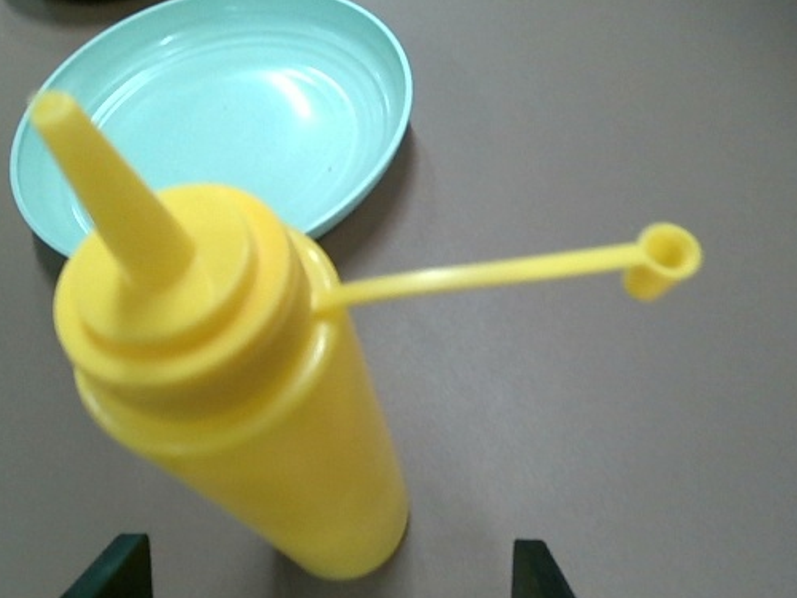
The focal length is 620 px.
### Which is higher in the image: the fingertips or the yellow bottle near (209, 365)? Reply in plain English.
In the image, the yellow bottle near (209, 365) appears higher than the fingertips.

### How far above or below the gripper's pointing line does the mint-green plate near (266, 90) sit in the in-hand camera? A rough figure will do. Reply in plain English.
Offset is 7 in up.

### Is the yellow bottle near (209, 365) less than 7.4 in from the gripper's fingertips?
yes

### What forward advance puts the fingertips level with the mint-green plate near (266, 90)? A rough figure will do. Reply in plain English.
Approx. 8 in.

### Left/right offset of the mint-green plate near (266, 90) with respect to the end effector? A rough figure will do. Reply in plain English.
Looks like 2 in left.

